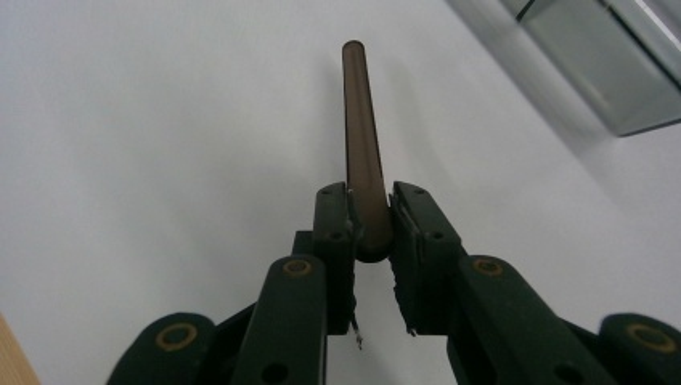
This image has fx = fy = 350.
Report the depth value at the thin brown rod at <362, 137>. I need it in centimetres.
11.0
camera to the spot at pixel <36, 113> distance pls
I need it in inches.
6.4
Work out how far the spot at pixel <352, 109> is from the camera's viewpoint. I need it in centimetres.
11.7
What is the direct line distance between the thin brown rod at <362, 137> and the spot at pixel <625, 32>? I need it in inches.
3.3
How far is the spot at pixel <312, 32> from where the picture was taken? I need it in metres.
0.157
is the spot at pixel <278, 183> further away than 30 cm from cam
no
